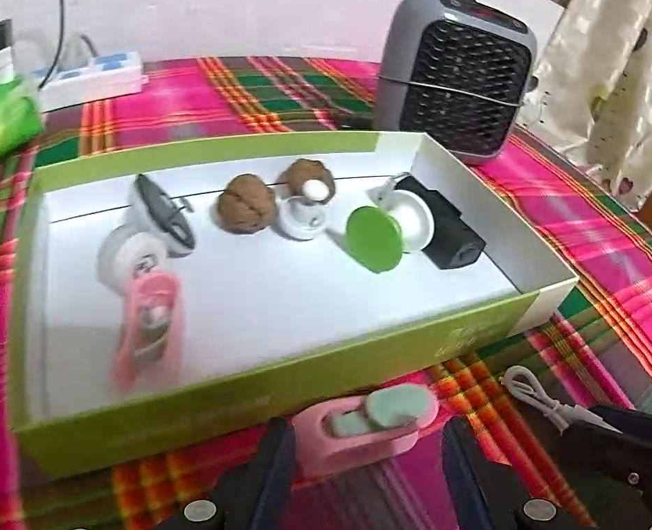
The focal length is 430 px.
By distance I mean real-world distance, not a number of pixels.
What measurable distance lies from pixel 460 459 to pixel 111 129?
32.0cm

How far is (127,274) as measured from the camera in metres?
0.158

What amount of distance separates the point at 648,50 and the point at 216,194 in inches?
30.38

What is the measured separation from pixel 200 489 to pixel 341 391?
0.061 meters

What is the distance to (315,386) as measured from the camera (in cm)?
13.7

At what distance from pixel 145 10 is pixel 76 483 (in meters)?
0.506

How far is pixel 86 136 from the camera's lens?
10.77 inches

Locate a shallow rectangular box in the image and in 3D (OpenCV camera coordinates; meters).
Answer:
[244, 403], at (-0.025, 0.041, 0.123)

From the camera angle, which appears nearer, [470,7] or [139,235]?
[139,235]

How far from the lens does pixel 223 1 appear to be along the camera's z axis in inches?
17.65

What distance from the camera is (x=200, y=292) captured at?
18.1 centimetres

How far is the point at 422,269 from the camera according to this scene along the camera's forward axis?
0.220 m

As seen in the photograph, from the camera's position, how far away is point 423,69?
0.269 metres

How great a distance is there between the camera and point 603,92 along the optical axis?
1.988 ft

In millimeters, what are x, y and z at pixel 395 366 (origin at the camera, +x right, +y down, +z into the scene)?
(26, 37, 154)

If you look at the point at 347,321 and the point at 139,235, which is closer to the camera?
the point at 139,235

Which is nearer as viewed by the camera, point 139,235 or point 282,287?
point 139,235

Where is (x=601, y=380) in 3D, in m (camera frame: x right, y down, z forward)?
(0.144, 0.058, 0.185)

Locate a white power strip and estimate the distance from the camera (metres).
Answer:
(90, 75), 0.319 metres
